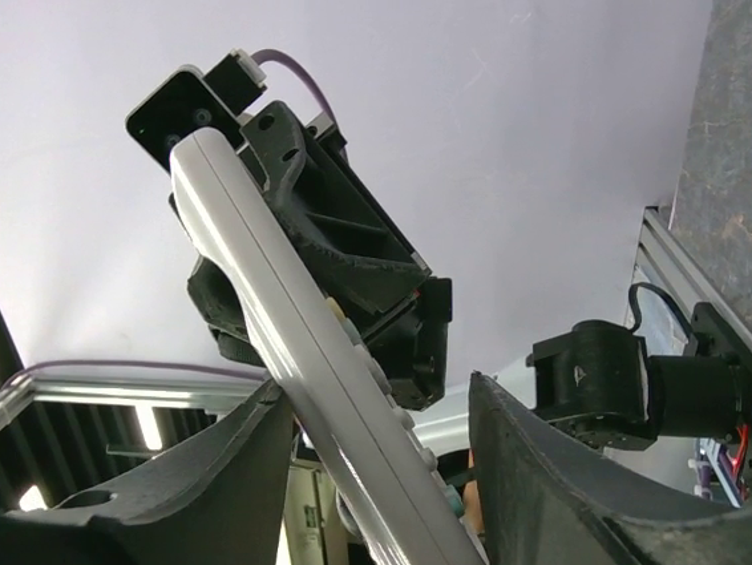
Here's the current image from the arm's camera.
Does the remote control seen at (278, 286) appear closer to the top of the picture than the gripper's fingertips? yes
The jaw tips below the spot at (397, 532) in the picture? no
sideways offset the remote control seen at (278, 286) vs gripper left 2 centimetres
